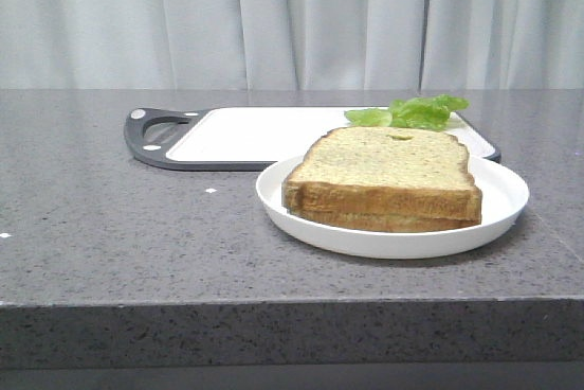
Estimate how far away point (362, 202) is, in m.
0.301
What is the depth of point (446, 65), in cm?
83.6
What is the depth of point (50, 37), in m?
0.814
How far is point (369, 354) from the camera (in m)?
0.275
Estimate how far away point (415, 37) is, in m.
0.815
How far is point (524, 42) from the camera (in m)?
0.818
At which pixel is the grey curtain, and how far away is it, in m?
(54, 36), 0.816 m
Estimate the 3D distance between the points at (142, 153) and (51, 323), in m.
0.256
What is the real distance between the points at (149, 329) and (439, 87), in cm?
70.2
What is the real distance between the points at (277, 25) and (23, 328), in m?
0.655
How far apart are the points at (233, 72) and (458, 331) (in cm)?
68.3
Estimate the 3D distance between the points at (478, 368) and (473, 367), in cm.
0.3
